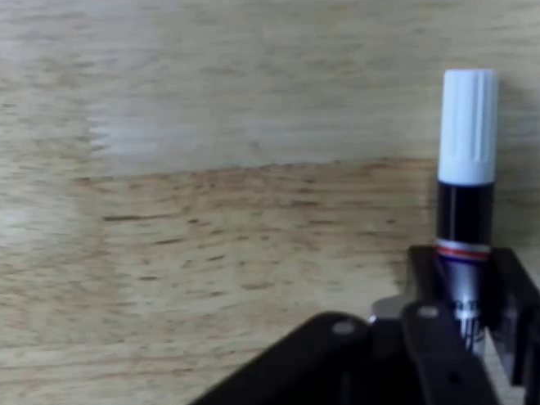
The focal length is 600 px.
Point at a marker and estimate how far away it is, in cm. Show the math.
Pixel: (471, 84)
Opposite edges: (437, 209), (492, 212)
Span in pixels = sqrt((492 - 437)**2 + (212 - 209)**2) = 55 px
Actual span ~ 1.4 cm
Depth = focal length * actual span / span in pixels = 600 * 1.4 / 55 = 15.3 cm
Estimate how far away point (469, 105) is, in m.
0.15
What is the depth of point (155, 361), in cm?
18.5
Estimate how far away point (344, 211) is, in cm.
17.0
